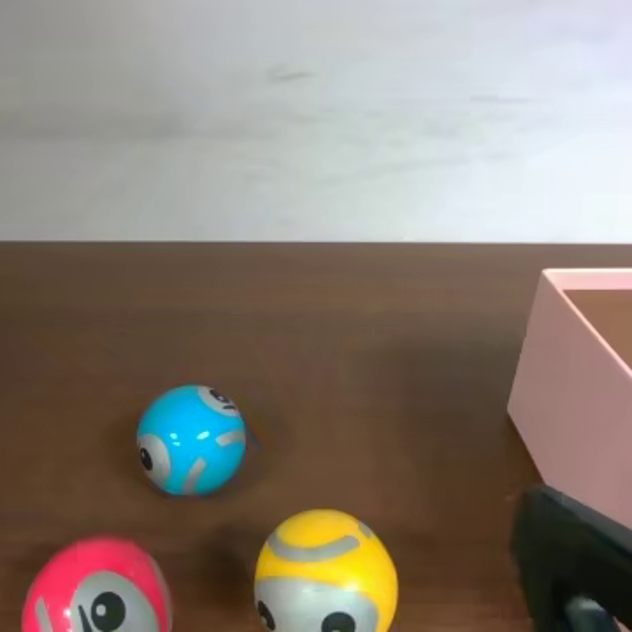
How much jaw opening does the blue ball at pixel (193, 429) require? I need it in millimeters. 57
